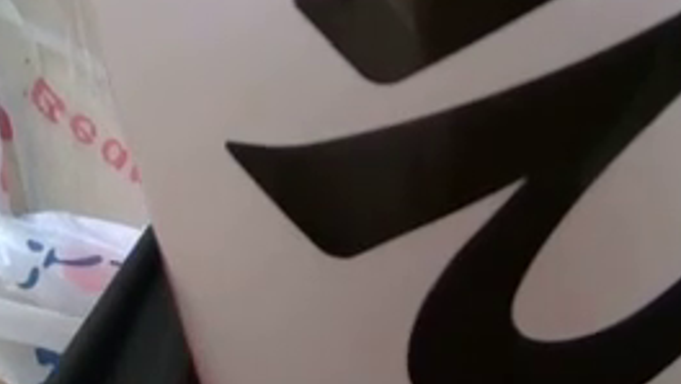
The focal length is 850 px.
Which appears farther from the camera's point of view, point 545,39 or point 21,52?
point 21,52

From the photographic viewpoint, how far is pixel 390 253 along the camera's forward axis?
66 mm

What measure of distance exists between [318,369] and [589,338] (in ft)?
0.076

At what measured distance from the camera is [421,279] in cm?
6.7

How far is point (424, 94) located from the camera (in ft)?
0.196

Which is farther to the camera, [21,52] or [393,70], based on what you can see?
[21,52]

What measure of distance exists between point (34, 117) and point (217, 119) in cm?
23.8

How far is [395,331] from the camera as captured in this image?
6.9cm

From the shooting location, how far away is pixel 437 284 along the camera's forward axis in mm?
67

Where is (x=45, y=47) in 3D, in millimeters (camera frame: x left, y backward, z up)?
(103, -305, 50)

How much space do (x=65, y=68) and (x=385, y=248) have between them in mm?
269

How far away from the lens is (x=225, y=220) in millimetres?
70

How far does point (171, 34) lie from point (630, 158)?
0.114 ft

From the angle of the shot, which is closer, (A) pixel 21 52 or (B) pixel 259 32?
(B) pixel 259 32

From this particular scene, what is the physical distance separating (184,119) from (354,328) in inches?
0.86

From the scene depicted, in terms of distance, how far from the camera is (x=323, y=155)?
0.063 metres

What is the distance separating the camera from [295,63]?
0.198 feet

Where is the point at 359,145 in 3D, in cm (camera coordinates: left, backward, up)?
(-0.1, -6.2, 0.3)

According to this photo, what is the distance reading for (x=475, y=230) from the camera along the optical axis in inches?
2.52

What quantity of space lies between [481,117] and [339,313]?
0.021m

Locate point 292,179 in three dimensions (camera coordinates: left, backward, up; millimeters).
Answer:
(4, -65, 1)
